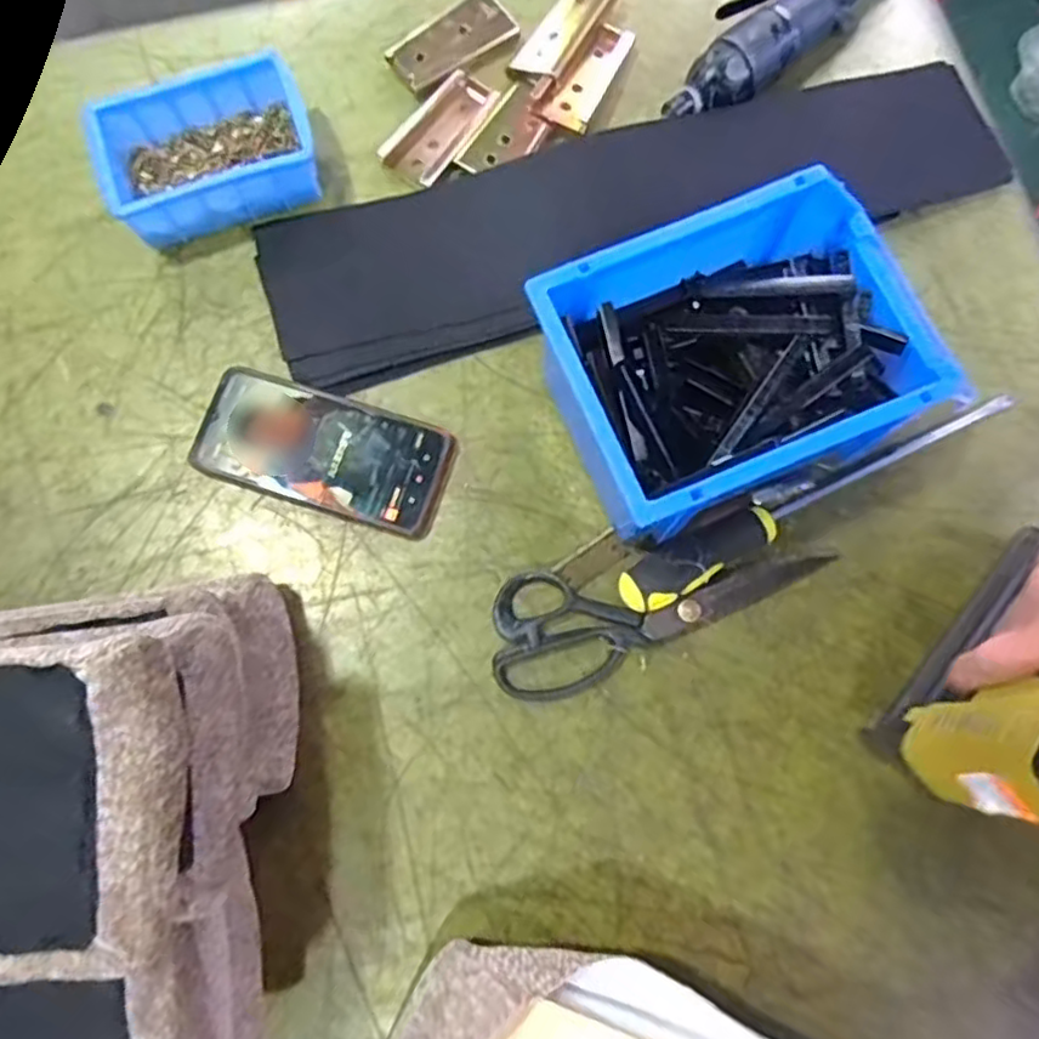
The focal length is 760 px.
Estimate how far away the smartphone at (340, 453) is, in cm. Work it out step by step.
Edges: (204, 416), (444, 490)
Real size parallel to the image plane ≈ 16.8 cm
Apparent size = √((444 − 204)² + (490 − 416)²) = 251 px
Depth = focal length × real size / apparent size = 760 × 16.8 / 251 = 50.9 cm
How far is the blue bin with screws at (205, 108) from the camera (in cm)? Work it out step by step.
Edges: (95, 184), (309, 120)
Real size parallel to the image plane ≈ 15.7 cm
Apparent size = √((309 − 95)² + (184 − 120)²) = 223 px
Depth = focal length × real size / apparent size = 760 × 15.7 / 223 = 53.5 cm
